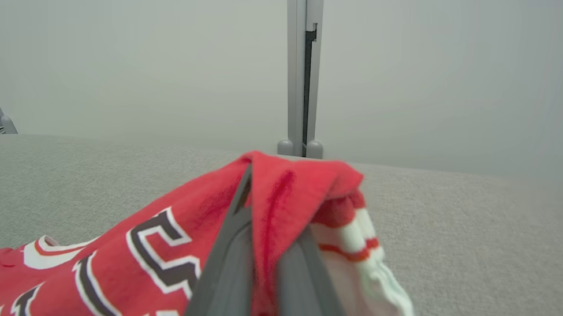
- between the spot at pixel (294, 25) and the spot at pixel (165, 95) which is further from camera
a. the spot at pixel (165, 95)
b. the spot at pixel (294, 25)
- a
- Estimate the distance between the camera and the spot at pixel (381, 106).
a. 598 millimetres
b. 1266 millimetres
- a
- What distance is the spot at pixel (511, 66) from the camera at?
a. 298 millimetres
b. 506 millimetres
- b
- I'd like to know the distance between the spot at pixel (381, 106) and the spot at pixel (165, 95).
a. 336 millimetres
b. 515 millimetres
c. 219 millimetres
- b
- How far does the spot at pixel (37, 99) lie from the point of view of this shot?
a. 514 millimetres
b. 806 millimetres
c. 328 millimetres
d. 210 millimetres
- b
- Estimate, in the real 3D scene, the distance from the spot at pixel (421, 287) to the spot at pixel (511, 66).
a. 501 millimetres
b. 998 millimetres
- a
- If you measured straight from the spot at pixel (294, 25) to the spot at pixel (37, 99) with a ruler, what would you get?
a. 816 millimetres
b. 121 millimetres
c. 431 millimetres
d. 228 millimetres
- a
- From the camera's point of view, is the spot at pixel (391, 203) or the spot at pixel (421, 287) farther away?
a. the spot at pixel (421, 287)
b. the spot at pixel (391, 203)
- b
